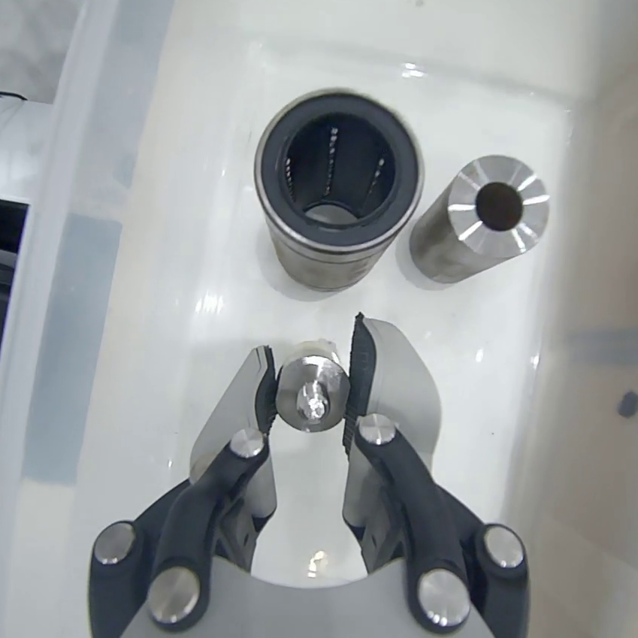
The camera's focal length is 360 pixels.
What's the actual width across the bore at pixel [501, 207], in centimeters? approximately 1.7cm
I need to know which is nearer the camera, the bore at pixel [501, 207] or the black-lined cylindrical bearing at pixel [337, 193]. the bore
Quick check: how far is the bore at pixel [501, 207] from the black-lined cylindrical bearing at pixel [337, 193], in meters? approximately 0.066m
